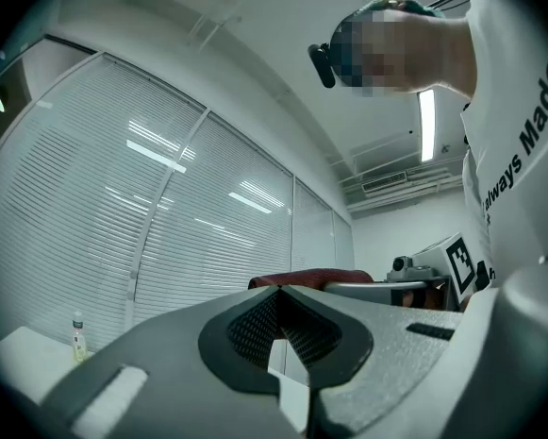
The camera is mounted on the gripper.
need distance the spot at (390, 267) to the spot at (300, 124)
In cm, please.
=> 301.3 centimeters
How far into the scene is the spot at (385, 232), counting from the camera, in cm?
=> 238.3 centimeters
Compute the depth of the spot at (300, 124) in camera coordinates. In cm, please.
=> 197.8 centimeters
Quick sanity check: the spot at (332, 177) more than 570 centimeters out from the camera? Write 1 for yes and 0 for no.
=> 0
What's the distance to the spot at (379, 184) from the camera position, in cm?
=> 227.0 centimeters
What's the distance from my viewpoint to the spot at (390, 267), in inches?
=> 83.7 inches
